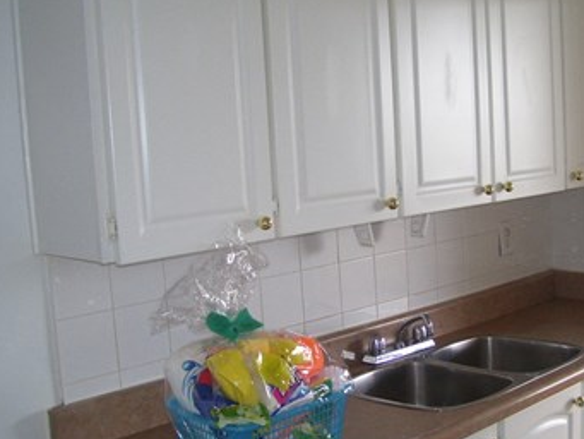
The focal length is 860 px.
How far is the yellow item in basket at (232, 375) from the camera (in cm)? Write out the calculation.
Opposite edges: (221, 348), (247, 405)
Actual size ≈ 11.8 cm
Size in the image = √((247 − 221)² + (405 − 348)²) = 63 px
Distance = focal length × actual size / size in the image = 860 × 11.8 / 63 = 161.1 cm
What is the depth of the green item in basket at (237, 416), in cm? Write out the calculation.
Opposite edges: (211, 416), (269, 415)
Actual size ≈ 10.9 cm
Size in the image = √((269 − 211)² + (416 − 415)²) = 58 px
Distance = focal length × actual size / size in the image = 860 × 10.9 / 58 = 161.6 cm
